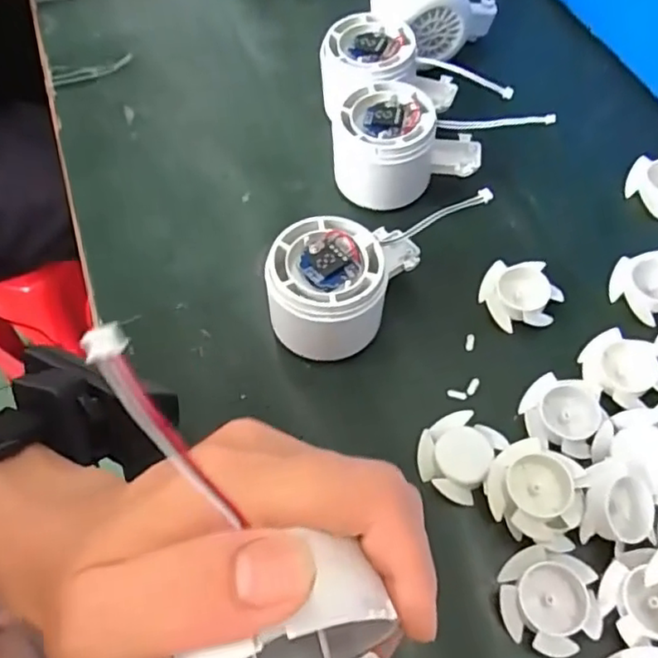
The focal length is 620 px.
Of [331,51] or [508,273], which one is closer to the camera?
[508,273]

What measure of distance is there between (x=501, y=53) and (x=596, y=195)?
0.143 meters

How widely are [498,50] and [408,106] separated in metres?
0.145

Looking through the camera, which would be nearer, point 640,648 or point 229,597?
point 229,597

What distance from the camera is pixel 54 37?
464 mm

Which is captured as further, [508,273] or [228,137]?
[228,137]

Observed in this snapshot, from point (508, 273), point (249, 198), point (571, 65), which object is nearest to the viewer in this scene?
point (508, 273)

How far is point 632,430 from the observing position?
0.936 feet

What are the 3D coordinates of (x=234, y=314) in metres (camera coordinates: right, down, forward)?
(-0.052, -0.008, 0.339)

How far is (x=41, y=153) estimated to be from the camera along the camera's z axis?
2.025ft

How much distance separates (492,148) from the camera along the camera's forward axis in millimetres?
377

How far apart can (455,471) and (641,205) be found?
207 millimetres

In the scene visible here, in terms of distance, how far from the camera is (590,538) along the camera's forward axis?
0.268 meters

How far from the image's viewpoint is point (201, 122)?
420 millimetres

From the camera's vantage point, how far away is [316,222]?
30.5 cm

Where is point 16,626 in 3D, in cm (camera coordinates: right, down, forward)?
(-17.9, 17.1, 35.4)

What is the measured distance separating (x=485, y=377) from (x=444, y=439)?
0.046m

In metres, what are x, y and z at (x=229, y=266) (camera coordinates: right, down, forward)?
(-0.057, -0.036, 0.353)

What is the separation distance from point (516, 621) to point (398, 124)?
0.831ft

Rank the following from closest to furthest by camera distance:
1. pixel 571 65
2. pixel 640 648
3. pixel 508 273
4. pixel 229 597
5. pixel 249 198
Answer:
pixel 229 597 < pixel 640 648 < pixel 508 273 < pixel 249 198 < pixel 571 65

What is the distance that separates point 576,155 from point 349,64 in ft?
0.493

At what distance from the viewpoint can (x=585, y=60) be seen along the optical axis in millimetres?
428

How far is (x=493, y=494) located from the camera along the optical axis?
273 mm
